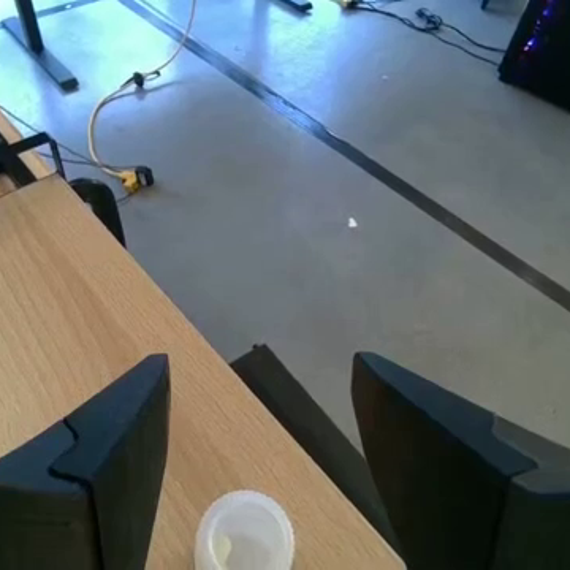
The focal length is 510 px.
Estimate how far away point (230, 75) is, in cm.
242.4
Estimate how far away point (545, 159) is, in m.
2.043
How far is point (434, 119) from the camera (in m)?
2.216
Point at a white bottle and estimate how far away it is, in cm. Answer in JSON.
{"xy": [239, 529], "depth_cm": 16.5}
